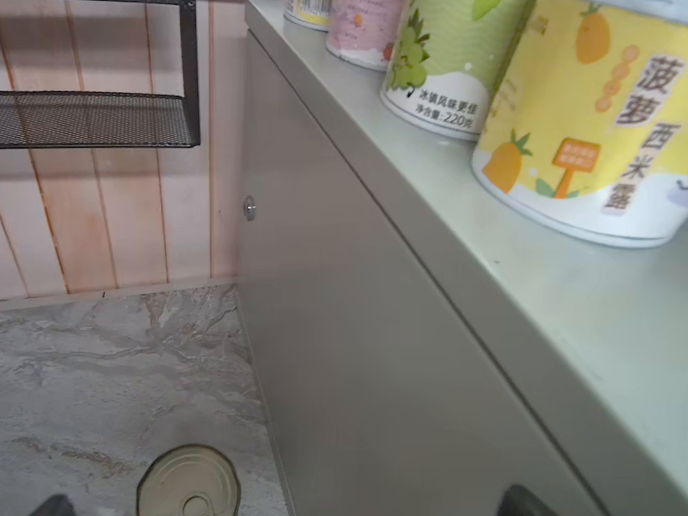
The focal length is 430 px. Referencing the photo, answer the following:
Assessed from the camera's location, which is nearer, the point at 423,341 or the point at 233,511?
the point at 423,341

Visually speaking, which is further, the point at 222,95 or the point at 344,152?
the point at 222,95

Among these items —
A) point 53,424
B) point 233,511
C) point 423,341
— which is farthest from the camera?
point 53,424

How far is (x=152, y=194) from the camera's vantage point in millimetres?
531

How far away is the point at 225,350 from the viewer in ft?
1.70

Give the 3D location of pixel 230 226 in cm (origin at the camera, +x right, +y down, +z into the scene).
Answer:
(-16.8, -4.2, 60.2)

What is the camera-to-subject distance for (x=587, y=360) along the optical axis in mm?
112

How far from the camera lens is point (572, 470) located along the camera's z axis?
0.11 m

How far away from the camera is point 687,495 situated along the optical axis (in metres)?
0.09

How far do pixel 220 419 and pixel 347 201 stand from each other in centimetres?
33.0

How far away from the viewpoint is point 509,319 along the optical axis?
0.415 ft

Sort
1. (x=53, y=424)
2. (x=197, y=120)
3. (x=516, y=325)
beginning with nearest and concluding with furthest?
(x=516, y=325) < (x=197, y=120) < (x=53, y=424)

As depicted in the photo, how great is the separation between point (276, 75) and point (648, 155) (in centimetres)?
24.3

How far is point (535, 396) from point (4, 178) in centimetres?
56.5

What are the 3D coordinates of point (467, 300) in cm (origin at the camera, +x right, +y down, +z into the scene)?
(3.7, 1.3, 14.2)

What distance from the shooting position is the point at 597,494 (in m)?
0.11

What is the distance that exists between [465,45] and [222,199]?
0.45 m

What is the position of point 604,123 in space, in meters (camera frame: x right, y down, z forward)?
(0.075, -0.037, 0.140)

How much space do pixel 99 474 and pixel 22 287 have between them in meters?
0.29

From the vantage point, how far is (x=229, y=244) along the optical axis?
620 millimetres

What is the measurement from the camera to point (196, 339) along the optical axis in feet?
1.71

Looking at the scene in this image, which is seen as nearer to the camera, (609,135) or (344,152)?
(609,135)

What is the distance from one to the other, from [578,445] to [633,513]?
0.59 inches
